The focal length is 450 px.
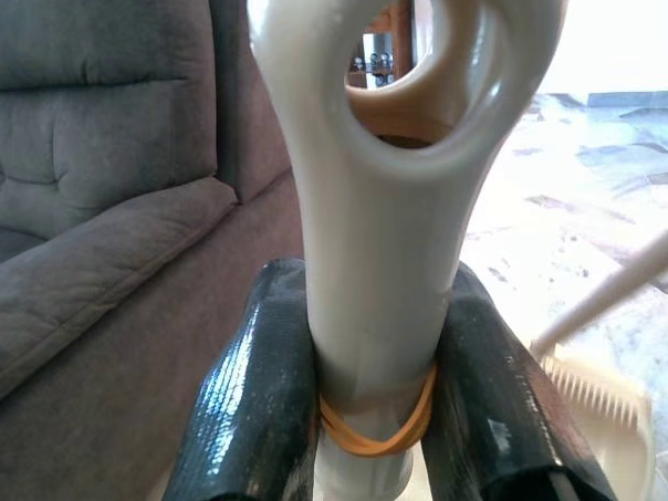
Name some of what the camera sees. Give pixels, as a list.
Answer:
- cream brush handle (376, 207)

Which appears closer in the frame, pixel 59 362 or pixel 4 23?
pixel 59 362

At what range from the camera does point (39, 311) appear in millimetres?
575

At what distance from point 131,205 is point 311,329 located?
804mm

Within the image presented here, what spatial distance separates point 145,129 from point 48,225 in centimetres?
35.1

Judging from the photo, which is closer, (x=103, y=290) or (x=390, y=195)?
(x=390, y=195)

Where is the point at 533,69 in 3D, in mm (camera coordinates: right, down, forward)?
(31, -28, 70)

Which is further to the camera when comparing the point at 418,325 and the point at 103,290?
the point at 103,290

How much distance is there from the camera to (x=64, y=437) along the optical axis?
0.608m

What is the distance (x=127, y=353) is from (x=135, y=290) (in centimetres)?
9.5

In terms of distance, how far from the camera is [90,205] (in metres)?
0.851

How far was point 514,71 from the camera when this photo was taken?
69mm

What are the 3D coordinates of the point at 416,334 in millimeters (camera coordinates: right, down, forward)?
(11, 12, 62)

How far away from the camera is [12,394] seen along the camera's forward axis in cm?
54.2

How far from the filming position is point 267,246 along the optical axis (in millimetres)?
937

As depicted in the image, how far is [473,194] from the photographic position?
7.5cm

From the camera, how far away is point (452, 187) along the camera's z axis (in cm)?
7.4
